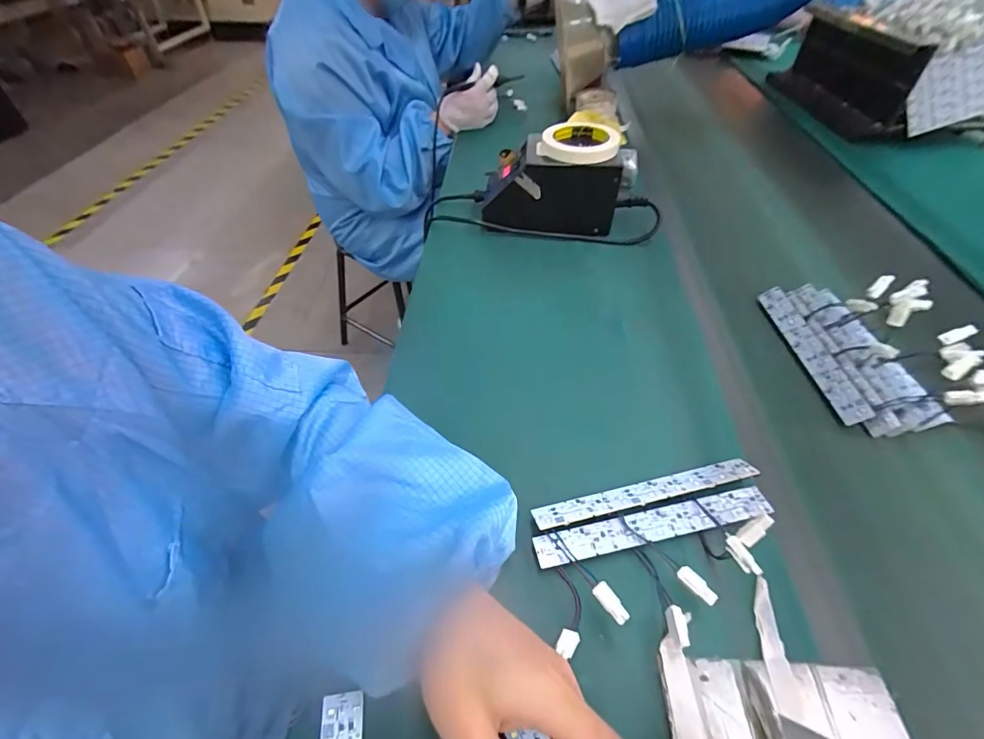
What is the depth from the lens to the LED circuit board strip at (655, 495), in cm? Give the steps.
Opposite edges: (534, 521), (753, 467)
Actual size across the line of sight ≈ 18.5 cm
Apparent size = √((753 − 534)² + (521 − 467)²) = 226 px
Focal length ≈ 440 px
Depth = focal length × actual size / apparent size = 440 × 18.5 / 226 = 36.0 cm
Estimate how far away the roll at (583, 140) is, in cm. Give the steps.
Opposite edges: (537, 143), (620, 146)
Actual size across the line of sight ≈ 11.0 cm
Apparent size = √((620 − 537)² + (146 − 143)²) = 83 px
Depth = focal length × actual size / apparent size = 440 × 11.0 / 83 = 58.3 cm
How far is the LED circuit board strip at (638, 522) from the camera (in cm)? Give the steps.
Opposite edges: (535, 554), (766, 499)
Actual size across the line of sight ≈ 18.7 cm
Apparent size = √((766 − 535)² + (554 − 499)²) = 237 px
Depth = focal length × actual size / apparent size = 440 × 18.7 / 237 = 34.7 cm
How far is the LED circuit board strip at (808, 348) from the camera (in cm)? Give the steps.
Opposite edges: (771, 288), (865, 421)
Actual size across the line of sight ≈ 17.8 cm
Apparent size = √((865 − 771)² + (421 − 288)²) = 163 px
Depth = focal length × actual size / apparent size = 440 × 17.8 / 163 = 48.0 cm
